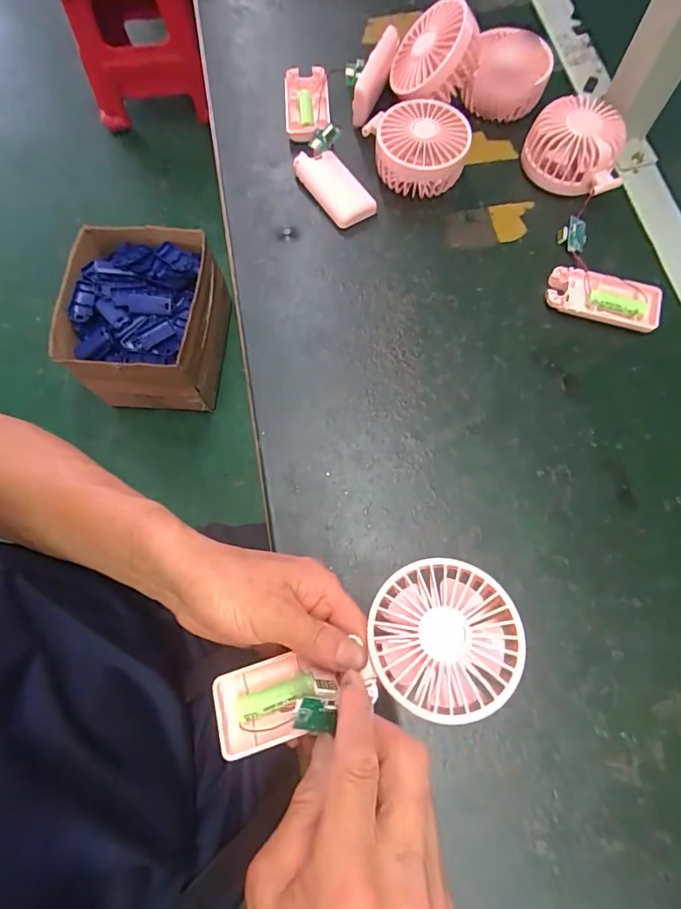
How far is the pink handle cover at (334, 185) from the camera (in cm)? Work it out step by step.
Endpoints: (302, 151), (361, 222)
Physical size ≈ 8.9 cm
Size in pixels = √((361 - 302)² + (222 - 151)²) = 92 px
Focal length ≈ 450 px
Distance = focal length · physical size / size in pixels = 450 · 8.9 / 92 = 43.5 cm
